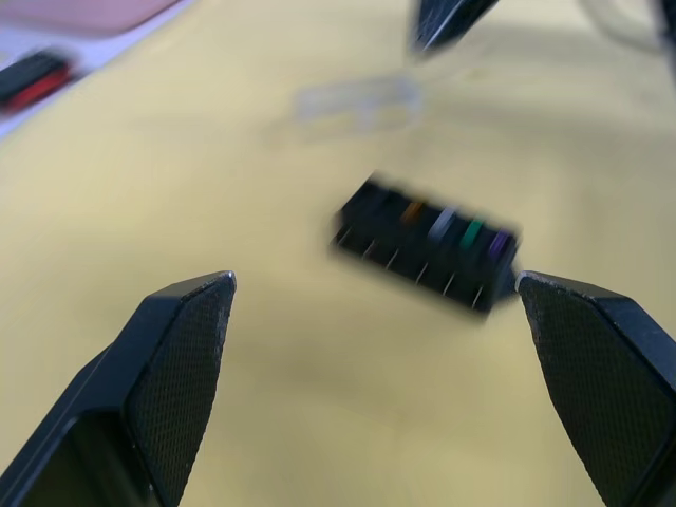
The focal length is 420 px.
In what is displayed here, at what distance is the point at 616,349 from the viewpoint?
0.066 m

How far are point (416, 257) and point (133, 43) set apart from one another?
1.252 ft

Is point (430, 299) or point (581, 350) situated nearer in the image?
point (581, 350)

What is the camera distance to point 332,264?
0.235 meters

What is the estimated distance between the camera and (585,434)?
7.4 centimetres

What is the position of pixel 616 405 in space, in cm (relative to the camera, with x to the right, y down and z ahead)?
(4.6, 2.6, 6.6)

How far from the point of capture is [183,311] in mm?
71

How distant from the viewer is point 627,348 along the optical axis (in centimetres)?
6.4

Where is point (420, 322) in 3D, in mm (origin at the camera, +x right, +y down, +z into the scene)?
(44, 39, 213)

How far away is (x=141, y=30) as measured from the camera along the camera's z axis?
428 millimetres

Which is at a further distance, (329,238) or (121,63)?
(121,63)

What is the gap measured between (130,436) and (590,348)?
77mm

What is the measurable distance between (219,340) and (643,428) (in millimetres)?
79

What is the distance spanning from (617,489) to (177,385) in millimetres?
74

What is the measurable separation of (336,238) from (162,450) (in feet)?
0.596

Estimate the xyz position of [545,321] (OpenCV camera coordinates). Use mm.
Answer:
(46, 16, 90)

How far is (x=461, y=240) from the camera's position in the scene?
20.9cm

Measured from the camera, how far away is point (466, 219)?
216 mm

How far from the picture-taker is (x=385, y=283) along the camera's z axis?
22.7 centimetres

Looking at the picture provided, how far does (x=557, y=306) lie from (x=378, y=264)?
0.476 feet

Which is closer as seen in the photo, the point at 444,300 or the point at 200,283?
the point at 200,283

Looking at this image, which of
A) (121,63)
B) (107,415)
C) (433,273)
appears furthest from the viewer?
(121,63)

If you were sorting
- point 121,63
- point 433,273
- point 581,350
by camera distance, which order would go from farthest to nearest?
point 121,63 → point 433,273 → point 581,350
